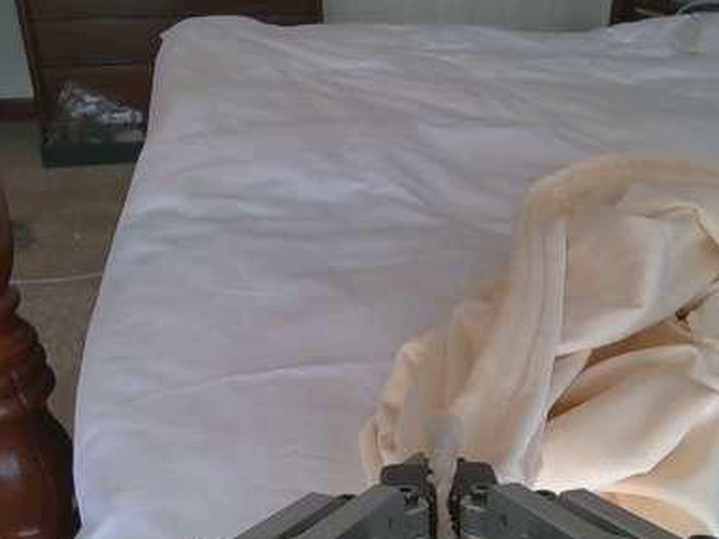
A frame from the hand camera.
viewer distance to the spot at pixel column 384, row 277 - 51.6 cm
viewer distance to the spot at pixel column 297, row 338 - 44.1 cm
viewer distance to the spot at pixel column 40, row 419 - 72.3 cm
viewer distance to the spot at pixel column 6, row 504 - 72.4 cm
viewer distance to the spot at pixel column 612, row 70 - 131.1 cm
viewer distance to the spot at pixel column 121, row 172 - 279.3 cm
